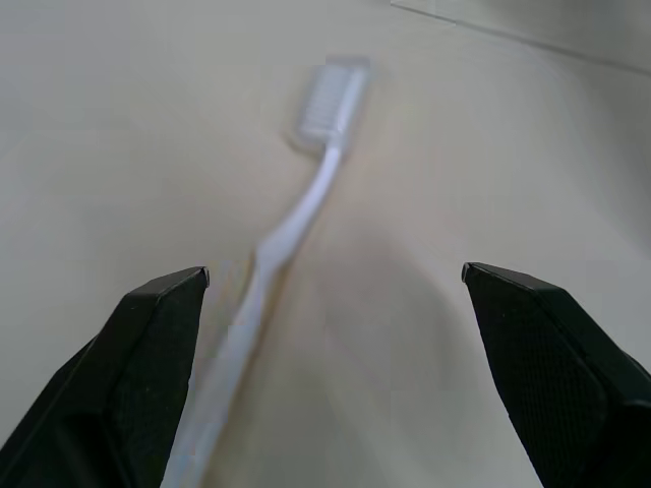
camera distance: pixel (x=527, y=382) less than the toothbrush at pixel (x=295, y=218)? Yes
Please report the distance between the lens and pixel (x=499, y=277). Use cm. The camera is 8.6 cm from pixel (x=499, y=277).
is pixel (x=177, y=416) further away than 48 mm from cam Yes
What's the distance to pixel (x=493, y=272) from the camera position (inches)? 3.6 in, roughly.
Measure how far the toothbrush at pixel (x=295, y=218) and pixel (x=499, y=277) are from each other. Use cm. About 7.1 cm.
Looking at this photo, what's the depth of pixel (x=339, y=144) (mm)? Depth: 147 mm.
